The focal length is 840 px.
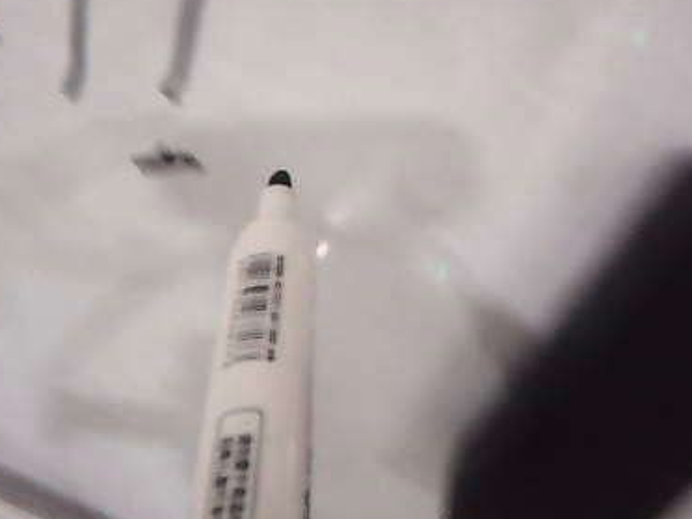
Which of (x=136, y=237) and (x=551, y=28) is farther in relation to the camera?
(x=136, y=237)

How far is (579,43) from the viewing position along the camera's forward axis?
19.2 centimetres

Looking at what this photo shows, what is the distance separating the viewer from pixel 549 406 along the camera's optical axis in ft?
0.714

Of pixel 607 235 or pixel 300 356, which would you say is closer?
pixel 300 356

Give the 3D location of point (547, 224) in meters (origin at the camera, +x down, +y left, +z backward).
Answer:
(-0.009, -0.051, -0.218)

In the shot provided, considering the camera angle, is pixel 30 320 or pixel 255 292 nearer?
pixel 255 292

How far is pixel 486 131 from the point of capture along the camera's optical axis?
20.7 cm

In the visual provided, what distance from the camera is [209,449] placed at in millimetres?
109

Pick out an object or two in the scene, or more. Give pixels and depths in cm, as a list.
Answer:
- white marker [257,382]: 11.6 cm
- black eraser [665,363]: 20.1 cm

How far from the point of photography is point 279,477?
0.342 feet

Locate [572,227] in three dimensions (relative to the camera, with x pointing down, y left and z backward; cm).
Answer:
(-0.8, -5.7, -21.7)

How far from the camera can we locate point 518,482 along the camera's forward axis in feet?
0.765

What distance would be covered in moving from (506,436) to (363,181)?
80mm

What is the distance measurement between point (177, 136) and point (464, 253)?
0.083 m

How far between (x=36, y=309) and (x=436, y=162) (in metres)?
0.142

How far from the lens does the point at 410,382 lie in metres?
0.255

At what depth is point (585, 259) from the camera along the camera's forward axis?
221mm

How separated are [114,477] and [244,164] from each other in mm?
147
